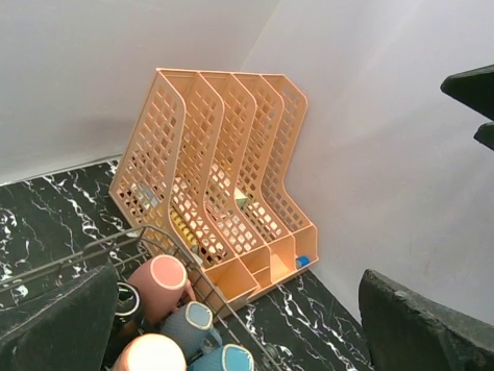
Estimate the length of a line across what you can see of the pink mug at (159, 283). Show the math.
True size ≈ 8.4 cm
Edges: (148, 259), (173, 310)
Size in pixels = sqrt((173 - 148)^2 + (310 - 259)^2) = 57 px
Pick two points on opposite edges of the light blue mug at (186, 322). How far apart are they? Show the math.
True size ≈ 6.8 cm
Edges: (180, 308), (199, 350)
Size in pixels = sqrt((199 - 180)^2 + (350 - 308)^2) = 46 px
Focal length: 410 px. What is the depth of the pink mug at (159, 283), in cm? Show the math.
Depth = focal length * true size / size in pixels = 410 * 8.4 / 57 = 60.4 cm
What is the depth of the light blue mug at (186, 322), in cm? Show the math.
Depth = focal length * true size / size in pixels = 410 * 6.8 / 46 = 60.6 cm
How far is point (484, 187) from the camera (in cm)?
69.1
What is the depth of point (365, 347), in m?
0.845
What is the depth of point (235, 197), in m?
0.791
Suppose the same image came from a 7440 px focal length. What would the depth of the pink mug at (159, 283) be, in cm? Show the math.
Depth = focal length * true size / size in pixels = 7440 * 8.4 / 57 = 1096.4 cm
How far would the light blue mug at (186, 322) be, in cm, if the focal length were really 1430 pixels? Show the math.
Depth = focal length * true size / size in pixels = 1430 * 6.8 / 46 = 211.4 cm
